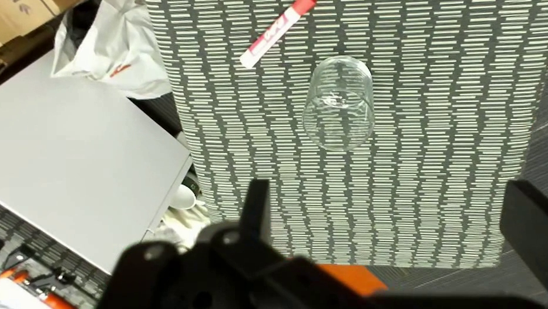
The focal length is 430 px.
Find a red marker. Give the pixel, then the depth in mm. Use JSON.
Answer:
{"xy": [277, 31], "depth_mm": 497}

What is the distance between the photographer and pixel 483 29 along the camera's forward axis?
0.472 meters

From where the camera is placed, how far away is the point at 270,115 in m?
0.583

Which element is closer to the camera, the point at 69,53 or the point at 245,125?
the point at 245,125

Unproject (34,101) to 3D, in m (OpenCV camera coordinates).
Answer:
(-0.534, -0.119, 1.006)

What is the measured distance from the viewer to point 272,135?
60.2 cm

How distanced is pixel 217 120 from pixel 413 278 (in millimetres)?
1340

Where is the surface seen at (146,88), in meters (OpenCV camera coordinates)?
(-0.325, -0.169, 1.128)

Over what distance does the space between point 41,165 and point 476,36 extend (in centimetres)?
87.8

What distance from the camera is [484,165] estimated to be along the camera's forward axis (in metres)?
0.585

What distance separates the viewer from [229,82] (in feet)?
1.848

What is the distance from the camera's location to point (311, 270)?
9.4 centimetres

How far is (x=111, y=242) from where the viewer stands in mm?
999

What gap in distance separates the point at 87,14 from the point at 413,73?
773mm

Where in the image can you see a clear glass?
(339,103)

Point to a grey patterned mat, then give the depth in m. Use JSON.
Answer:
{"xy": [441, 109], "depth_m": 0.542}

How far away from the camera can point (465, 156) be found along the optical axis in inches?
22.83

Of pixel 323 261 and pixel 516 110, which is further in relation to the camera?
pixel 323 261

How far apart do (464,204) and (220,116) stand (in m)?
0.383

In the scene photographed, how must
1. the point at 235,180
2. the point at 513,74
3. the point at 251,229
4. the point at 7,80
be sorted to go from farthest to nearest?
the point at 7,80
the point at 235,180
the point at 513,74
the point at 251,229
